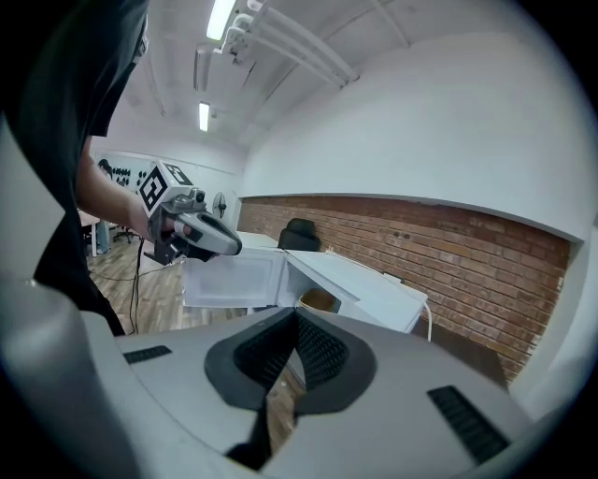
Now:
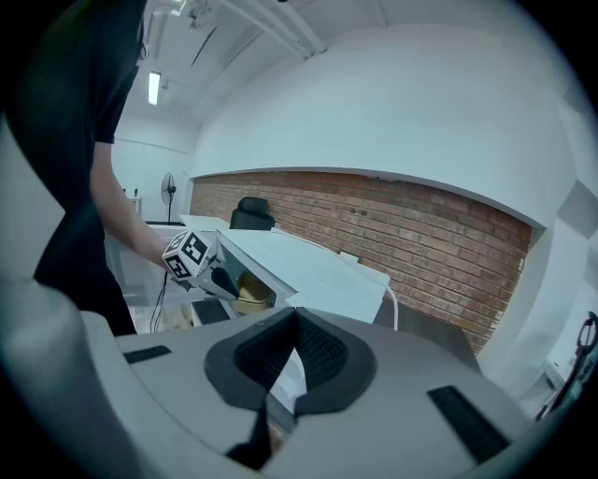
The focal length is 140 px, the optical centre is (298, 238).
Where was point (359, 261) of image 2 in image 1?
[401, 282]
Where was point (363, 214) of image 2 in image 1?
[406, 238]
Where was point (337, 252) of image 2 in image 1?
[381, 272]
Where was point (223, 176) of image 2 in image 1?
[271, 197]
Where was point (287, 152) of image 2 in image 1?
[333, 179]
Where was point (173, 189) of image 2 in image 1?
[223, 206]
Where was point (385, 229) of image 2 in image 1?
[426, 252]
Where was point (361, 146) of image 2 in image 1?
[402, 173]
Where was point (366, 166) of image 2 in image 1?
[408, 192]
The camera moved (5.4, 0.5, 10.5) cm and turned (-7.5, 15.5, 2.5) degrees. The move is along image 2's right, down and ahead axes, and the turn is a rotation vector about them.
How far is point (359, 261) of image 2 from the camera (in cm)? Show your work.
Same point in image 1: (401, 282)
Lens distortion: too large to triangulate
Estimated depth: about 80.8 cm
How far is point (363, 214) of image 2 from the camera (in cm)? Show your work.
Same point in image 1: (406, 238)
Lens distortion: too large to triangulate
Estimated depth: about 78.5 cm
